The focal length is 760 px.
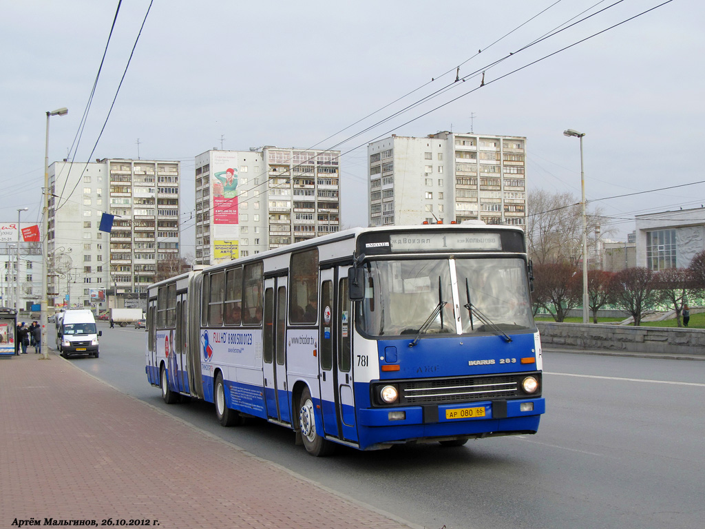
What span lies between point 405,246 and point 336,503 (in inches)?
119

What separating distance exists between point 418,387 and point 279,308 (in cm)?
322

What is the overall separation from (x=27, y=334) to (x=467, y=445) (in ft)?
137

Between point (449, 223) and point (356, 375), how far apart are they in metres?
2.08

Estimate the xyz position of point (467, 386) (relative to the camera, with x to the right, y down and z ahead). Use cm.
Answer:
(125, 133, 827)

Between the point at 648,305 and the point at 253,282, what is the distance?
33.1 m

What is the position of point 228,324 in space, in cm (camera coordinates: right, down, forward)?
(-212, 102, 1302)

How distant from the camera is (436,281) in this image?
8.46 metres

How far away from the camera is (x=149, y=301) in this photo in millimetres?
20438

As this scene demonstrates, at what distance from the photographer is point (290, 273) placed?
10531 mm

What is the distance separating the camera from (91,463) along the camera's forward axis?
9.09 m

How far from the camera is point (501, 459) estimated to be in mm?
9086

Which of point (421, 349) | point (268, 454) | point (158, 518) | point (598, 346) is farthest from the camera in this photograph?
point (598, 346)

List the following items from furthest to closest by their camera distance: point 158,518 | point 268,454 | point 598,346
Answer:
1. point 598,346
2. point 268,454
3. point 158,518

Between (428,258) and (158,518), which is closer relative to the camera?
(158,518)

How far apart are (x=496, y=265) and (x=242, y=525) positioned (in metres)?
4.25

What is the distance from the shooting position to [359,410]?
8156mm

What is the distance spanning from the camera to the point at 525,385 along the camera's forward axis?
8.48 meters

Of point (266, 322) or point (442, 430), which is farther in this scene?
point (266, 322)

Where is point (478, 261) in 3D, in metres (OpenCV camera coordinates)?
(1.45, -0.04, 8.68)

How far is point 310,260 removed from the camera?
991 centimetres

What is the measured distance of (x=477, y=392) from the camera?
8.30 metres

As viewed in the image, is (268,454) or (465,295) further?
(268,454)
